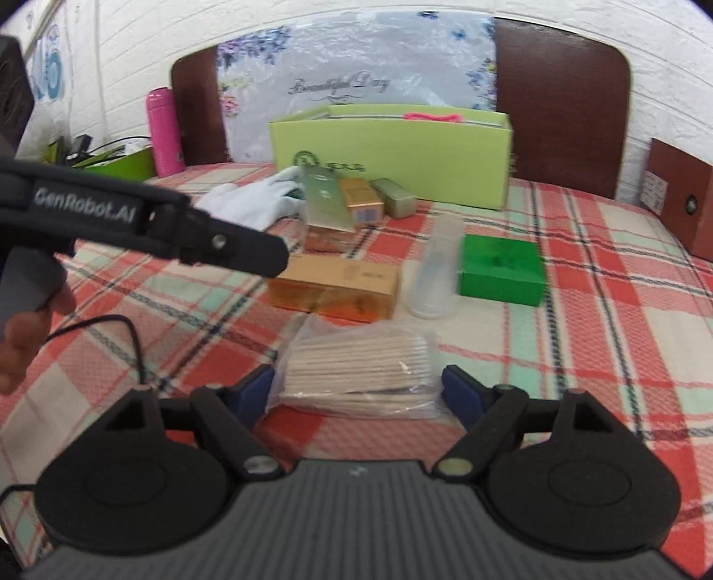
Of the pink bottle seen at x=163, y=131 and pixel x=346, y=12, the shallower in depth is pixel x=346, y=12.
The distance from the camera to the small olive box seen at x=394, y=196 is 12.1 inches.
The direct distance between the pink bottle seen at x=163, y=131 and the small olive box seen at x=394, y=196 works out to 21.5 inches.
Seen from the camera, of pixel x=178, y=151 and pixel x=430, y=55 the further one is pixel x=178, y=151.
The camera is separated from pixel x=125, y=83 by 23.5 inches.
